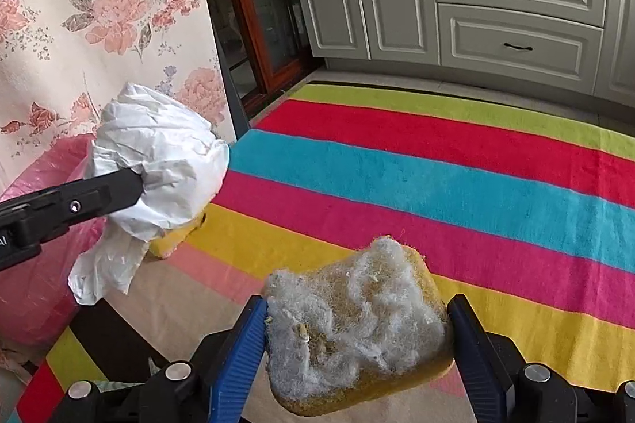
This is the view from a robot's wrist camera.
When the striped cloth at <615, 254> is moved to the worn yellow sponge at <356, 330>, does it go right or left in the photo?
Left.

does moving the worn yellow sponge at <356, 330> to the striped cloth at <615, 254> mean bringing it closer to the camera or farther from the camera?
Farther.

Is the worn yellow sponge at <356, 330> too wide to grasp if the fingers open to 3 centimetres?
Yes.

